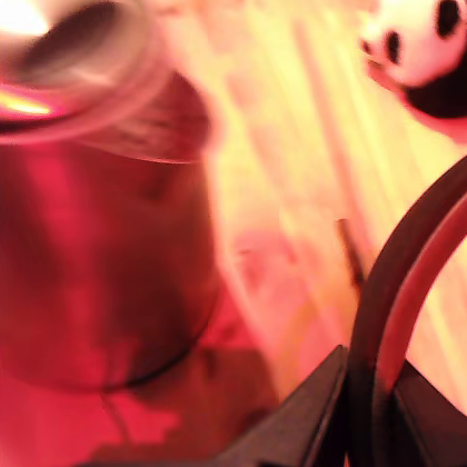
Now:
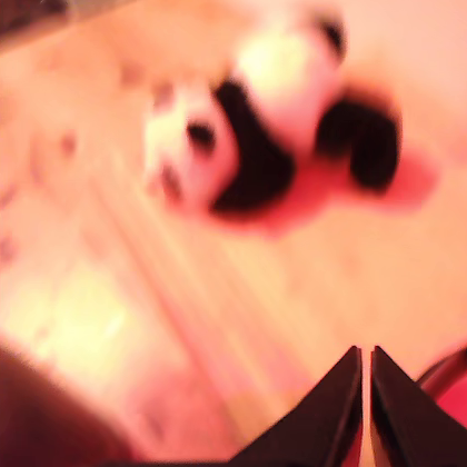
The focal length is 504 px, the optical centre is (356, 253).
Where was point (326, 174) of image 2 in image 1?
out of view
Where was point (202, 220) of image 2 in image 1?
[398, 96]
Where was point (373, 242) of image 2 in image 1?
out of view
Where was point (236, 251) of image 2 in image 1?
[422, 140]
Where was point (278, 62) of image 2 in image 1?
out of view
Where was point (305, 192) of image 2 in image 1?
out of view
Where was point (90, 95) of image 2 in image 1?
out of view
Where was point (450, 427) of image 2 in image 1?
on the gripper
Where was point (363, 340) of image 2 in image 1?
out of view
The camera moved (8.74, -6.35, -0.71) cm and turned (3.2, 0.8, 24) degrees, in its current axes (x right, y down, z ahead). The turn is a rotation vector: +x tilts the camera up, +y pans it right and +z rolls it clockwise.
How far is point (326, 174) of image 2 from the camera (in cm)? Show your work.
Same point in image 1: out of view, so can't triangulate
Estimated depth: about 37.2 cm
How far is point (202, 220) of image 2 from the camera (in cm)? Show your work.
Same point in image 1: (398, 96)
Lens distortion: small
Corrected for the turn = (398, 96) rotated by (-3.2, -0.8, -24) degrees = (330, 124)
Disparity in x = 330 - 202 = 128 px
Pixels from centre = 330 - 356 = -26 px
Depth = (focal length * move right - pixels from centre * move ahead) / disparity = (504 * 8.74 - (-26) * (-0.71)) / 128 = (4404.96 - 18.46) / 128 = 4386.5 / 128 = 34.3 cm
